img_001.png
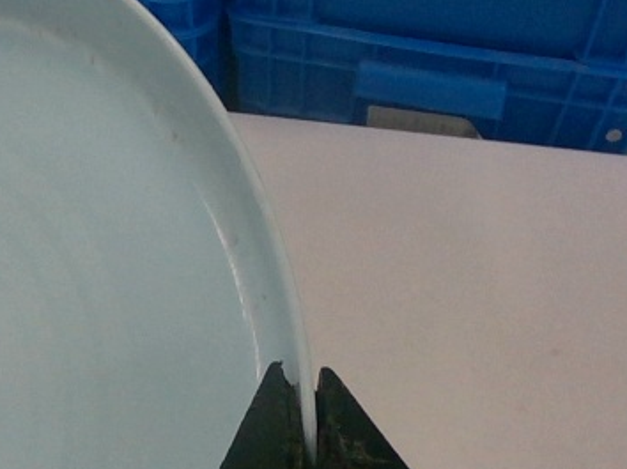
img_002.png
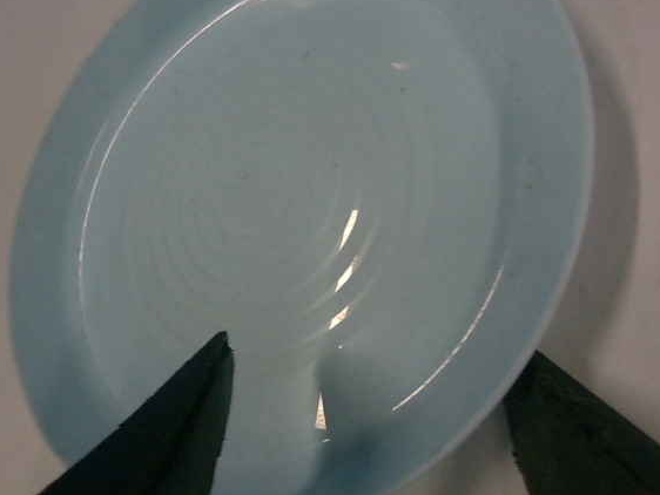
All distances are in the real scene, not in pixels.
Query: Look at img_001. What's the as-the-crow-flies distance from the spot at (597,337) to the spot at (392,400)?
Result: 12.1cm.
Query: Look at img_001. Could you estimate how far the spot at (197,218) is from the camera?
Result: 11.3cm.
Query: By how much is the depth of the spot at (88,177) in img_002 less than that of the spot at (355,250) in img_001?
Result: 24.0cm.
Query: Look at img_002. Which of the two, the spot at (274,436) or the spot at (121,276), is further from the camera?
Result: The spot at (121,276).
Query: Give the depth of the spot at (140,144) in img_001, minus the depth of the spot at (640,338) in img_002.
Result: 2.3cm.
